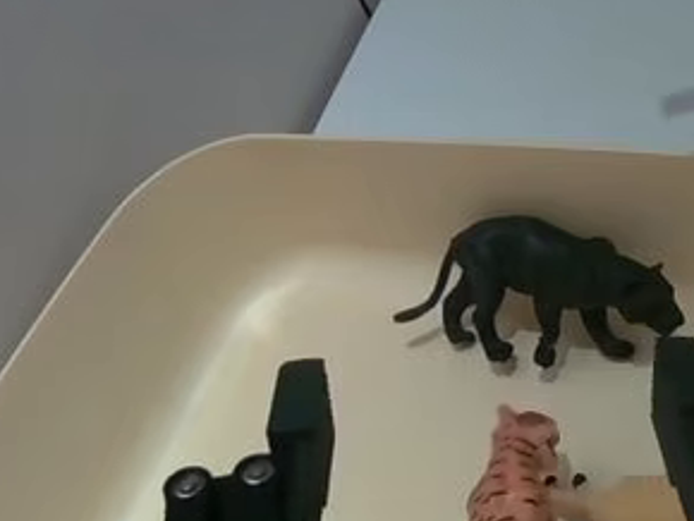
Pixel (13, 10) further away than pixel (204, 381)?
No.
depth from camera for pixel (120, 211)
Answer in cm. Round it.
37 centimeters.
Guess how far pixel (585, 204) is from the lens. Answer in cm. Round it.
32 centimeters.
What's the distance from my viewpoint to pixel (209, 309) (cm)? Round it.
41 centimeters.
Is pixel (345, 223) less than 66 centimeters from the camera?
Yes.
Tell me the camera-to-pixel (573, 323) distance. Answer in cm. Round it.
36 centimeters.
